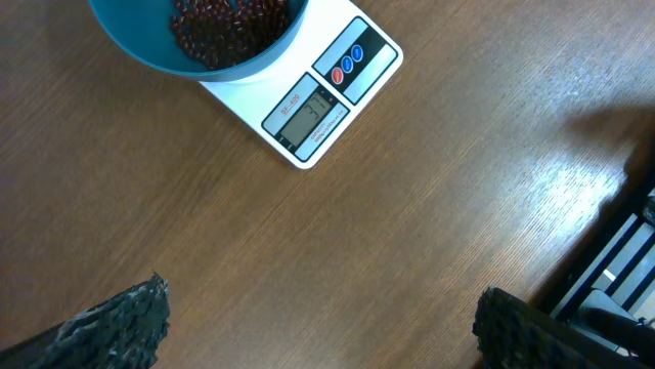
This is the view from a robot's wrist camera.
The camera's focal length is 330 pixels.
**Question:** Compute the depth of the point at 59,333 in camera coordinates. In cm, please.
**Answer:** approx. 6.3 centimeters

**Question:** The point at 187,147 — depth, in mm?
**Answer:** approx. 332 millimeters

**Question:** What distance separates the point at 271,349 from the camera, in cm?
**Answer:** approx. 32.3 centimeters

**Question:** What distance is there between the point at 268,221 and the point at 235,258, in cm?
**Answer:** approx. 4.8 centimeters

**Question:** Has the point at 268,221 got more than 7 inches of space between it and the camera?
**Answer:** yes

